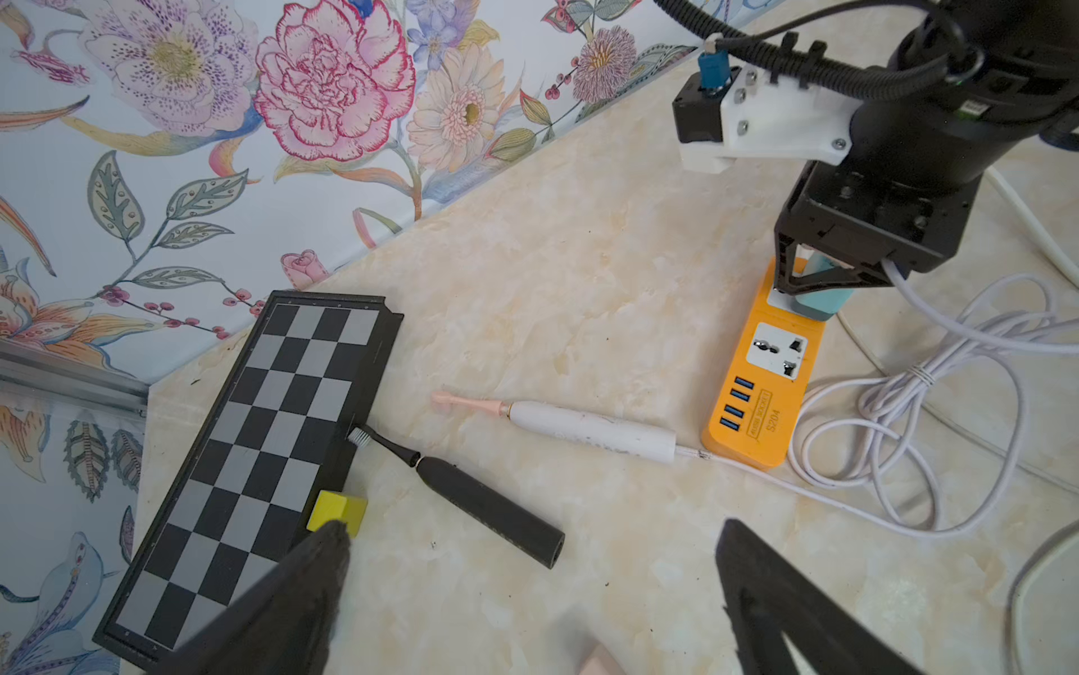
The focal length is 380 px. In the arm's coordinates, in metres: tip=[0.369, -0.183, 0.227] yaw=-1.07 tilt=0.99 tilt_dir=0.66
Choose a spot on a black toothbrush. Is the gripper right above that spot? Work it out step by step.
Black toothbrush: pixel (490, 508)
Where the gripper would land: (606, 549)
Error right in the picture ≈ -0.085 m
Error up in the picture ≈ 0.026 m
Picture right, in the arm's axes = (cos(yaw), sin(yaw)) = (cos(-1.07), sin(-1.07)) = (0.480, -0.877)
Picture up, in the arm's axes = (-sin(yaw), cos(yaw)) = (0.877, 0.480)
Move = error right × picture right + error up × picture up = -0.085 × (0.480, -0.877) + 0.026 × (0.877, 0.480) = (-0.018, 0.087) m
Target = tip + move = (0.369, -0.183) + (-0.018, 0.087) = (0.351, -0.096) m
Length of the move = √((-0.018)² + 0.087²) = 0.089 m
Lined up (within 0.02 m)? 0.089 ≥ 0.02, so no
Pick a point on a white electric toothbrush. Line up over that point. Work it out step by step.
White electric toothbrush: pixel (589, 429)
Where the gripper would land: (606, 549)
Error right in the picture ≈ -0.005 m
Error up in the picture ≈ 0.077 m
Picture right, in the arm's axes = (cos(yaw), sin(yaw)) = (cos(-1.07), sin(-1.07)) = (0.480, -0.877)
Picture up, in the arm's axes = (-sin(yaw), cos(yaw)) = (0.877, 0.480)
Move = error right × picture right + error up × picture up = -0.005 × (0.480, -0.877) + 0.077 × (0.877, 0.480) = (0.065, 0.041) m
Target = tip + move = (0.369, -0.183) + (0.065, 0.041) = (0.434, -0.142) m
Length of the move = √(0.065² + 0.041²) = 0.077 m
Lined up already (within 0.02 m)? 0.077 ≥ 0.02, so no
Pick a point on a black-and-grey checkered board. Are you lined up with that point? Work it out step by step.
Black-and-grey checkered board: pixel (263, 438)
Where the gripper would land: (606, 549)
Error right in the picture ≈ -0.306 m
Error up in the picture ≈ 0.087 m
Picture right, in the arm's axes = (cos(yaw), sin(yaw)) = (cos(-1.07), sin(-1.07)) = (0.480, -0.877)
Picture up, in the arm's axes = (-sin(yaw), cos(yaw)) = (0.877, 0.480)
Move = error right × picture right + error up × picture up = -0.306 × (0.480, -0.877) + 0.087 × (0.877, 0.480) = (-0.071, 0.310) m
Target = tip + move = (0.369, -0.183) + (-0.071, 0.310) = (0.298, 0.127) m
Length of the move = √((-0.071)² + 0.310²) = 0.318 m
Lined up (within 0.02 m)? 0.318 ≥ 0.02, so no
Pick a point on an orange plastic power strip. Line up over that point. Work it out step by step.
Orange plastic power strip: pixel (758, 410)
Where the gripper would land: (606, 549)
Error right in the picture ≈ 0.115 m
Error up in the picture ≈ 0.079 m
Picture right, in the arm's axes = (cos(yaw), sin(yaw)) = (cos(-1.07), sin(-1.07)) = (0.480, -0.877)
Picture up, in the arm's axes = (-sin(yaw), cos(yaw)) = (0.877, 0.480)
Move = error right × picture right + error up × picture up = 0.115 × (0.480, -0.877) + 0.079 × (0.877, 0.480) = (0.124, -0.063) m
Target = tip + move = (0.369, -0.183) + (0.124, -0.063) = (0.493, -0.246) m
Length of the move = √(0.124² + (-0.063)²) = 0.139 m
Lined up already (within 0.02 m)? 0.139 ≥ 0.02, so no
